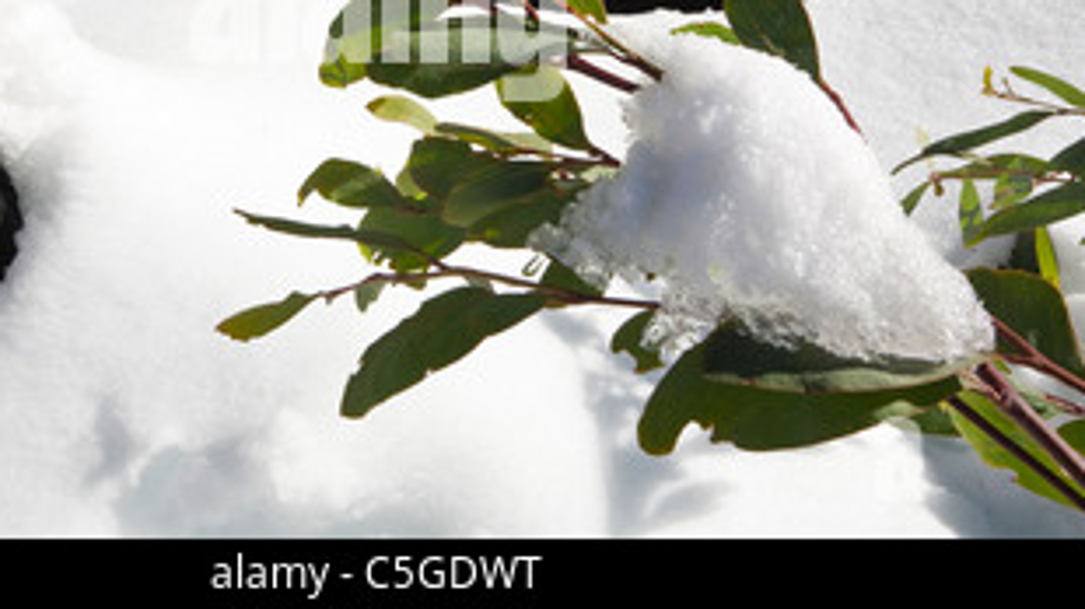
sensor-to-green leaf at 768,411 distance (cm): 74.2
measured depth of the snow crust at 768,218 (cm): 71.2
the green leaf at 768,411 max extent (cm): 10.6
